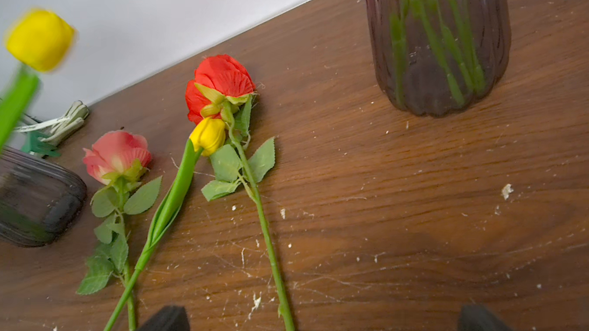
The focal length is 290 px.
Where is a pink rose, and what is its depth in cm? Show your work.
Position in the image: (120, 148)
Opposite edges: (106, 133), (124, 172)
Span in the image = √((124 - 106)² + (172 - 133)²) = 43 px
True span ≈ 5.2 cm
Depth = focal length × true span / span in the image = 290 × 5.2 / 43 = 35.1 cm
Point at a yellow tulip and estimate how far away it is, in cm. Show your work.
Position in the image: (207, 137)
Opposite edges: (195, 149), (223, 121)
Span in the image = √((223 - 195)² + (149 - 121)²) = 40 px
True span ≈ 4.4 cm
Depth = focal length × true span / span in the image = 290 × 4.4 / 40 = 31.9 cm
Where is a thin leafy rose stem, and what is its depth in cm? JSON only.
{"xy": [248, 181], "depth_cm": 28.8}
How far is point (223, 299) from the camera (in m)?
0.24
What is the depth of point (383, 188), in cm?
22.9
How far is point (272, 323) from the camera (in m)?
0.21
